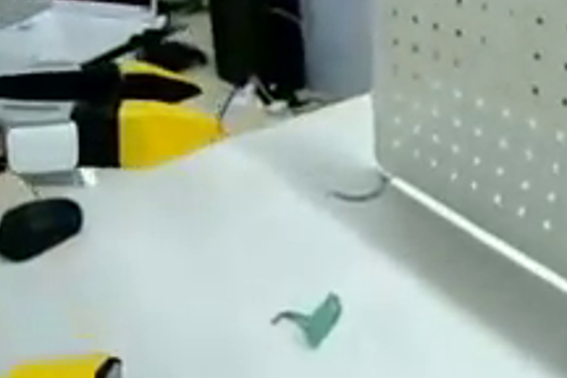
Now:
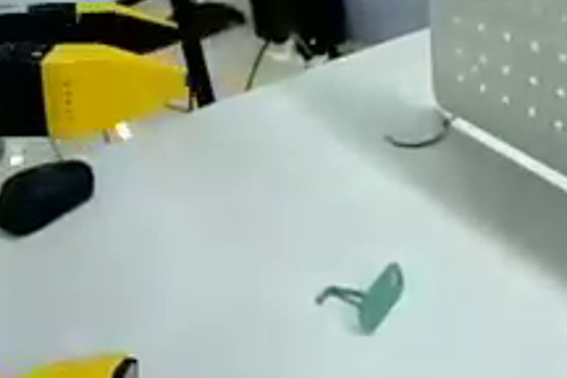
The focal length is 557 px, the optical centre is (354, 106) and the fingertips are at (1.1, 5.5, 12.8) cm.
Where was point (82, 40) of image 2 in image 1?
[137, 97]
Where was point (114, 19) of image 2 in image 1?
[150, 78]
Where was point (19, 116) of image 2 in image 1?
[98, 154]
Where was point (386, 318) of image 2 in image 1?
[326, 340]
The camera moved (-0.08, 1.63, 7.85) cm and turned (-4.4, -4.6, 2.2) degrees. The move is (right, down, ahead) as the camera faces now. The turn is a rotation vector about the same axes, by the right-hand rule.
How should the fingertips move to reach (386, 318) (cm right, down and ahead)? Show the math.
Same point in image 1: (326, 340)
Lens distortion: too large to triangulate
Depth by eye ≈ 29.9 cm
Right of the camera ≈ 1.8 cm
Down from the camera ≈ 12.0 cm
Offset = (right, down, depth) − fingertips = (1.8, 12.0, 29.9) − (1.1, 5.5, 12.8) = (0.7, 6.5, 17.1) cm
Between the fingers? no
